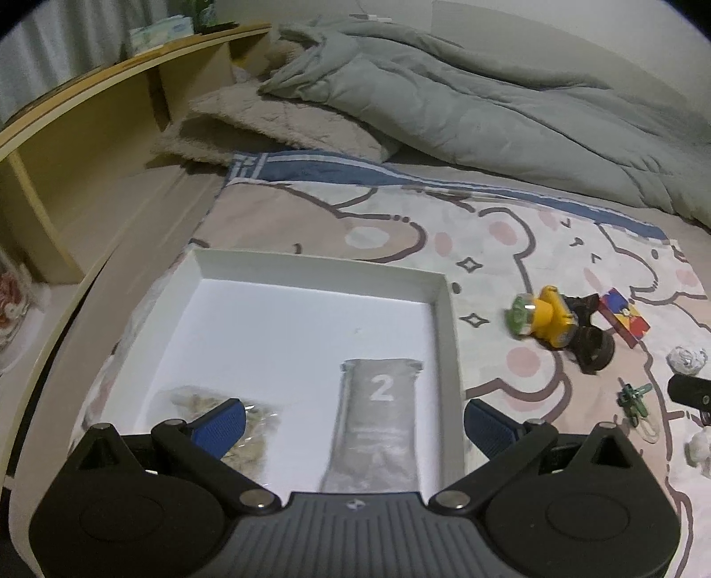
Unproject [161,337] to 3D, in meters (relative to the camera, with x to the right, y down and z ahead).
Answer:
(-0.206, 0.013, 0.311)

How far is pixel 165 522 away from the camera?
0.05m

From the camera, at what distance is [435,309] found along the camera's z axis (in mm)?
384

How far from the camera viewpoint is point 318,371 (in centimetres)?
32.5

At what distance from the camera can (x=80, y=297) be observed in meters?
0.37

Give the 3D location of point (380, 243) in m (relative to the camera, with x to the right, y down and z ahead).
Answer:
(0.035, -0.114, 0.456)

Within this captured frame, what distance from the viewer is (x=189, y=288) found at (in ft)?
1.18

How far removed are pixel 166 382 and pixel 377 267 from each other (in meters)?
0.26

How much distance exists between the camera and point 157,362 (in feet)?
1.00

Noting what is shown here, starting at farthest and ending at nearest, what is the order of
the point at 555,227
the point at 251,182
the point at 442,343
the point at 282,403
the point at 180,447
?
the point at 251,182
the point at 555,227
the point at 442,343
the point at 282,403
the point at 180,447

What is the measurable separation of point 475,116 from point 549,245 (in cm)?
31.2

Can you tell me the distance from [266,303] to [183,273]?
10.7cm

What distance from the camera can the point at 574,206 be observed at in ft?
1.78

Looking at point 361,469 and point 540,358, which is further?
point 540,358

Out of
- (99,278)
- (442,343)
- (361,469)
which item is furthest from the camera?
(99,278)

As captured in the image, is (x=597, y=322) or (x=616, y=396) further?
(x=597, y=322)

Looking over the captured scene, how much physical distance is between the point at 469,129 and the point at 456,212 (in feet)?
0.75

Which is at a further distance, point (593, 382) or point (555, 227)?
point (555, 227)

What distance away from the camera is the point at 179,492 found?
0.186 feet

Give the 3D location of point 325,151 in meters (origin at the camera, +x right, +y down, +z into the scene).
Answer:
(-0.056, -0.322, 0.556)

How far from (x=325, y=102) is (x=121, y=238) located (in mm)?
454

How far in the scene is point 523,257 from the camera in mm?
440

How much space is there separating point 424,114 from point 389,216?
0.26 meters
